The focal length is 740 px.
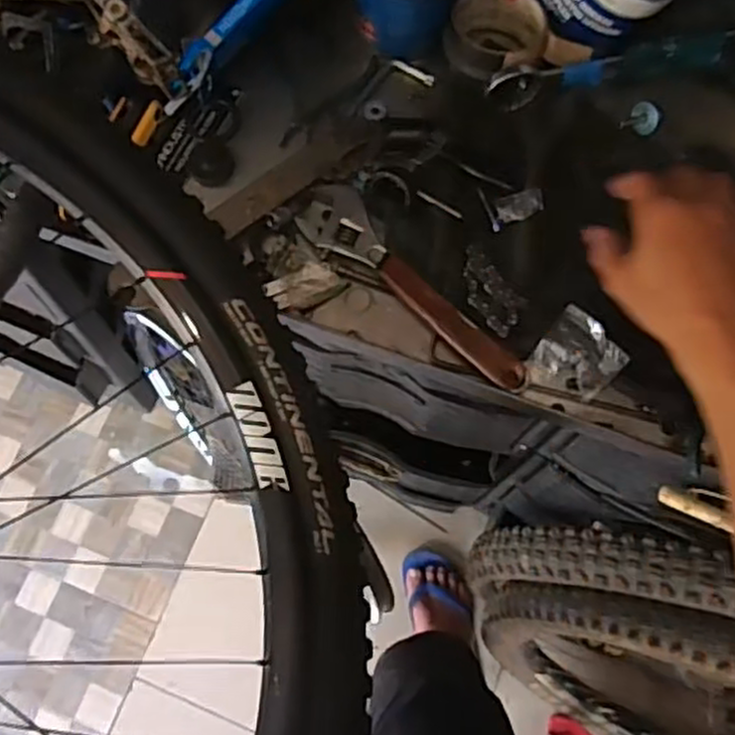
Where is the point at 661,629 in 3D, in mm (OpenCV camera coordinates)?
(299, 266, 769)

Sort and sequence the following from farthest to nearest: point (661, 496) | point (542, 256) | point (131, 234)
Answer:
point (661, 496), point (542, 256), point (131, 234)

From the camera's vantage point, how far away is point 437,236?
62.2 cm

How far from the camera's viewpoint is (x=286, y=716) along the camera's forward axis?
1.556 ft

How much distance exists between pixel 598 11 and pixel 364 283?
0.972 ft

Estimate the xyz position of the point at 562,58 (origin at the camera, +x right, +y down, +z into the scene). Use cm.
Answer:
(17.0, -27.0, 64.4)

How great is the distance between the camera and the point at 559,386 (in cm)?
58.6

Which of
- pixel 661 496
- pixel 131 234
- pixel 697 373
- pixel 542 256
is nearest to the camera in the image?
pixel 697 373

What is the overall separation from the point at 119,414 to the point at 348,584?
1.04m

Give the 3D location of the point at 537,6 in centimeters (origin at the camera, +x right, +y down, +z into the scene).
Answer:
(14.9, -31.7, 64.8)

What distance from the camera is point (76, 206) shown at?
20.03 inches

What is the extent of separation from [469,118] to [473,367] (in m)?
0.23

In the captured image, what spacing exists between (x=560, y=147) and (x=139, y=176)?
35.3cm

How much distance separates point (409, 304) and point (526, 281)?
0.10m

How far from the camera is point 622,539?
80.4cm

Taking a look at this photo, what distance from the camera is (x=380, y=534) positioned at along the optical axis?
4.515 feet

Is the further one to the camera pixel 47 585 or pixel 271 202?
pixel 47 585

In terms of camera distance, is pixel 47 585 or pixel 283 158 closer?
pixel 283 158

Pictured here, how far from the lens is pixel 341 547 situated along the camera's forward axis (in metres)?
0.53

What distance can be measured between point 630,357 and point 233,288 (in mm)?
309

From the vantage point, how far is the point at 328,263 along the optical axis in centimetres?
61.7

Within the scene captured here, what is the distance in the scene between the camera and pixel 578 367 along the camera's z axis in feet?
1.90
